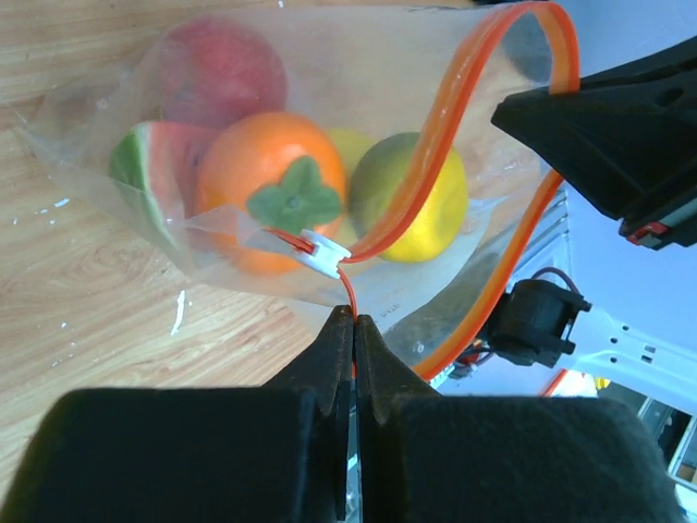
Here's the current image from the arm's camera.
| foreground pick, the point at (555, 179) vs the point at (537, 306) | point at (555, 179) |
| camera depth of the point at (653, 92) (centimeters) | 16.3 |
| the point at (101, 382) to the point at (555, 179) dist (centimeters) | 31.6 |
